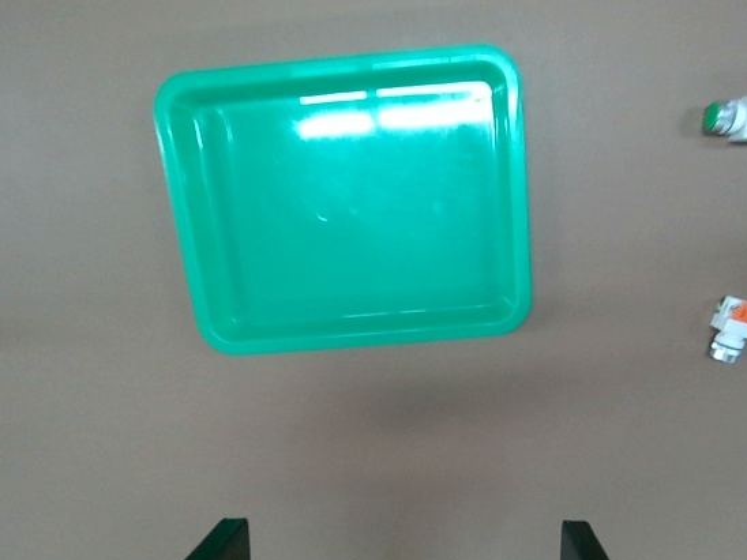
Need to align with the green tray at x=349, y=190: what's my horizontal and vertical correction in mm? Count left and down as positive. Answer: (79, -170)
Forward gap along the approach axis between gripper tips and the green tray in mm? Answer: 367
